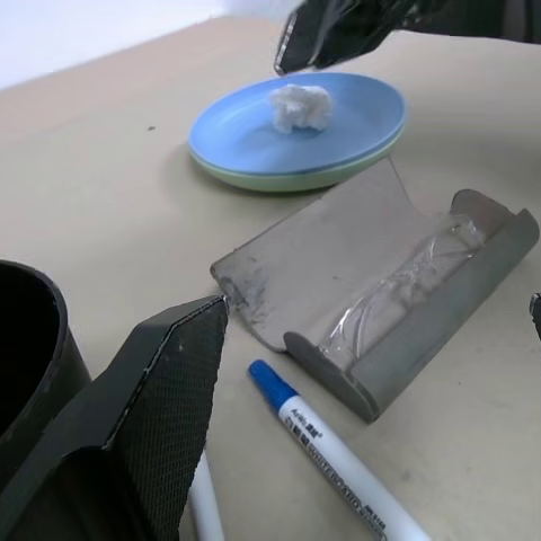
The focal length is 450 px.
A ruler laid along the crumpled white tissue would read about 5.3 cm.
The span of the crumpled white tissue from edge to edge is 3.7 cm.
The mint green plate and the crumpled white tissue differ in depth, and the closer of them is the mint green plate.
